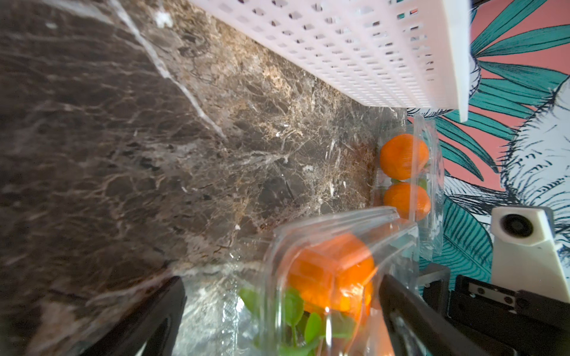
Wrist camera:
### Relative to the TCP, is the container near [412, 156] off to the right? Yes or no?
Yes.

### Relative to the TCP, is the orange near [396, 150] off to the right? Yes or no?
Yes.

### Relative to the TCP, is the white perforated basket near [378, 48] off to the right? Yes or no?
Yes.

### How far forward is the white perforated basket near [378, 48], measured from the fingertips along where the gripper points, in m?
About 0.067 m.

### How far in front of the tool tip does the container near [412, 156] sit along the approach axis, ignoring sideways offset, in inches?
About 7.4 in.

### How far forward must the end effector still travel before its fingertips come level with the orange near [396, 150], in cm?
About 20.8 cm.

